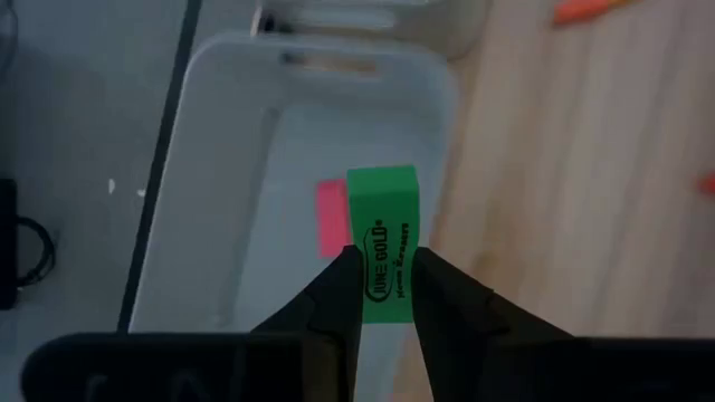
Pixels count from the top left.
If the only one of the green eraser @ (383,188) and the pink eraser @ (333,229) left unmoved is the one nearest the lens, is the pink eraser @ (333,229) left unmoved?
A. no
B. yes
A
If the arm drove the camera straight at either of the green eraser @ (383,188) or the pink eraser @ (333,229) at the same speed, which would leave less time to stop before impact?
A. the green eraser
B. the pink eraser
A
